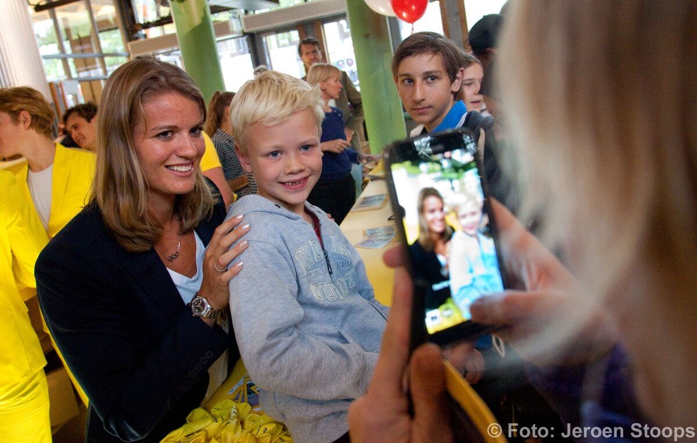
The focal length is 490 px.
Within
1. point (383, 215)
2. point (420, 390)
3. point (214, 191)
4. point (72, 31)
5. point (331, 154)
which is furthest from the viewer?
point (72, 31)

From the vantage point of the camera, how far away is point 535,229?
41 centimetres

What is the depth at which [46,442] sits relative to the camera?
87.4 inches

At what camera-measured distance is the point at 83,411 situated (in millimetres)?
2928

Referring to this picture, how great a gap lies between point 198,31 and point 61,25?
519cm

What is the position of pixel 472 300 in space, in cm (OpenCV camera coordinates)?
(11, 7, 43)

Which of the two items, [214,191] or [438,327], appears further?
[214,191]

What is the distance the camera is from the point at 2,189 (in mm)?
2186

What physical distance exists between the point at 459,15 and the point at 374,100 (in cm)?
172

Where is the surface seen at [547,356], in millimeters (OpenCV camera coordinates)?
(165, 112, 406)

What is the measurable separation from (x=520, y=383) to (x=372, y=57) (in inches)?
236

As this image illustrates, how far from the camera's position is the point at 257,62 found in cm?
1076

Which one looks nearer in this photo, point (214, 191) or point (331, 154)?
point (214, 191)

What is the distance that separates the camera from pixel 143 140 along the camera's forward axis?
1.21 meters

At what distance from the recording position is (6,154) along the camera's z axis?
2.63 m

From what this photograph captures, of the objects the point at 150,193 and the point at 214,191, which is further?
the point at 214,191

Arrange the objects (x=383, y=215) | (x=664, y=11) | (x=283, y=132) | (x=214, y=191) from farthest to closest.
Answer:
(x=383, y=215) > (x=214, y=191) > (x=283, y=132) > (x=664, y=11)

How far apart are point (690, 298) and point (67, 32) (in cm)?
1188

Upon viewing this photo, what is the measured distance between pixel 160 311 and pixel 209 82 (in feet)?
19.9

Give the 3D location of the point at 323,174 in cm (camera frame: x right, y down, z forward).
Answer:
(-19, -36, 367)

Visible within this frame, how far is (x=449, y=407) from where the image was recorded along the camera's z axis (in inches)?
15.8

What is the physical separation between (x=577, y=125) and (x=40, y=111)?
2.96m

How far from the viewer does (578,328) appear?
0.39m
